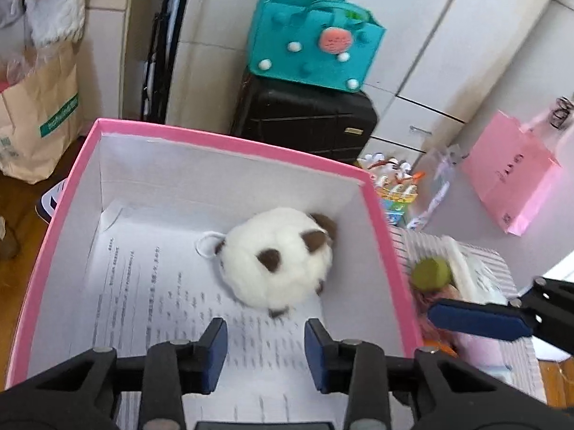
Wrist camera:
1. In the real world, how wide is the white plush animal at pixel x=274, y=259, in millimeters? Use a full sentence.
A grasp on the white plush animal at pixel x=274, y=259 requires a jaw opening of about 70 millimeters.
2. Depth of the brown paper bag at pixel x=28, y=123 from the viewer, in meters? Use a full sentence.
The z-distance from the camera to the brown paper bag at pixel x=28, y=123 is 0.712 meters.
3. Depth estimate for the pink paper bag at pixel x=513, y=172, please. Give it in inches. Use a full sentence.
From where the picture was taken, the pink paper bag at pixel x=513, y=172 is about 31.7 inches away.
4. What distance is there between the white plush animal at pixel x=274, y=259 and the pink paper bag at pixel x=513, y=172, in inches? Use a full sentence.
The Euclidean distance from the white plush animal at pixel x=274, y=259 to the pink paper bag at pixel x=513, y=172 measures 37.0 inches.
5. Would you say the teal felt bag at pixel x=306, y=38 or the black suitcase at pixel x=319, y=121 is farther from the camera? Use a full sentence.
In terms of distance to the camera, between the teal felt bag at pixel x=306, y=38 and the black suitcase at pixel x=319, y=121 the larger belongs to the black suitcase.
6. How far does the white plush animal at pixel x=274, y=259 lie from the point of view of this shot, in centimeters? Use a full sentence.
From the viewpoint of this photo, the white plush animal at pixel x=274, y=259 is 23.3 centimeters away.
